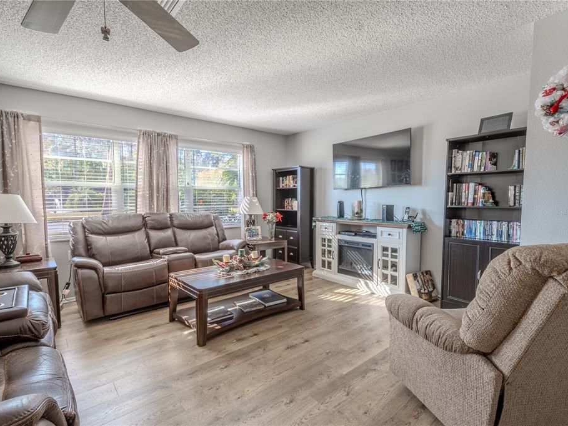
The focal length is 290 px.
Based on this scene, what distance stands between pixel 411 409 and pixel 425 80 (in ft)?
9.99

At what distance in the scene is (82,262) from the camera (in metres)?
2.74

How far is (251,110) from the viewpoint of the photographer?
13.7 ft

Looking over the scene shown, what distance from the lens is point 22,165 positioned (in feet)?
10.2

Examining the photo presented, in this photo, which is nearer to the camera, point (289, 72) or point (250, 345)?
point (250, 345)

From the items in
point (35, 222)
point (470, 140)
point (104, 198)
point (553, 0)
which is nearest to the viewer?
point (553, 0)

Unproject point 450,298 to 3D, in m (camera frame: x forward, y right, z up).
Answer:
(3.22, 1.81, -0.94)

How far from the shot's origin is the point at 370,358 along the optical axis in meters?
2.19

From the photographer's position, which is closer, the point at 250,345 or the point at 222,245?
the point at 250,345

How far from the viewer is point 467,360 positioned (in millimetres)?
1337

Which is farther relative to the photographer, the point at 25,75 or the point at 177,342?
the point at 25,75

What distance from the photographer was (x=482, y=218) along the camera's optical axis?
3.32 metres

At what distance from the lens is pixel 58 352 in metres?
1.36

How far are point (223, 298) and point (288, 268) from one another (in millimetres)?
987

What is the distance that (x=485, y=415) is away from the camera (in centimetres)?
126

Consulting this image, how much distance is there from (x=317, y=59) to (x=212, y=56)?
0.94 m

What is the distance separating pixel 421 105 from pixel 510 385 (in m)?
3.49

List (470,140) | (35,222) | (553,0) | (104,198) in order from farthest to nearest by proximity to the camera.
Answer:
1. (104,198)
2. (470,140)
3. (35,222)
4. (553,0)

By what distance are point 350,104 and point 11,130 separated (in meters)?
4.02

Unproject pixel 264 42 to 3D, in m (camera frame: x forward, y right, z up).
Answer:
(2.33, -0.16, 1.38)

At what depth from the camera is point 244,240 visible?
410 cm

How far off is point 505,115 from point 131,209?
15.1ft

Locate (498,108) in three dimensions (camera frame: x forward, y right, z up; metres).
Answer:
(3.22, 2.32, 1.13)
